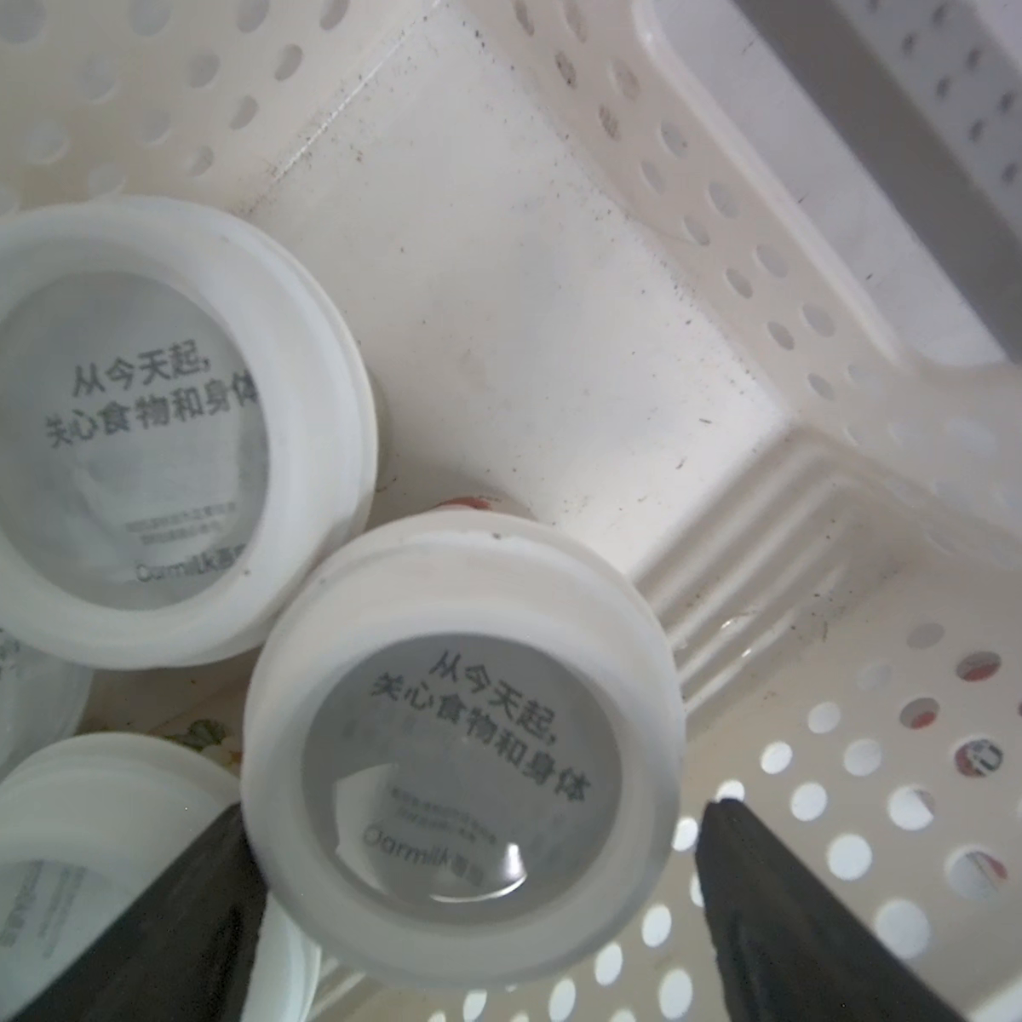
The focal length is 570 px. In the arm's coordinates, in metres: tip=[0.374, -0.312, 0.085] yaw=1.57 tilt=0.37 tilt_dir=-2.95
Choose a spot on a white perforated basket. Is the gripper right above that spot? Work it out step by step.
White perforated basket: pixel (670, 342)
Spot straight below the gripper: (487, 827)
Error right in the picture ~ 0.044 m
Error up in the picture ~ 0.084 m
Picture right, in the arm's axes = (cos(yaw), sin(yaw)) = (cos(1.57), sin(1.57)) = (0.001, 1.000)
Picture up, in the arm's axes = (-sin(yaw), cos(yaw)) = (-1.000, 0.001)
Move = error right * picture right + error up * picture up = 0.044 * (0.001, 1.000) + 0.084 * (-1.000, 0.001) = (-0.084, 0.044) m
Target = tip + move = (0.374, -0.312) + (-0.084, 0.044) = (0.290, -0.268) m
Length of the move = sqrt((-0.084)**2 + 0.044**2) = 0.095 m
Lined up (within 0.02 m)? 0.095 >= 0.02, so no
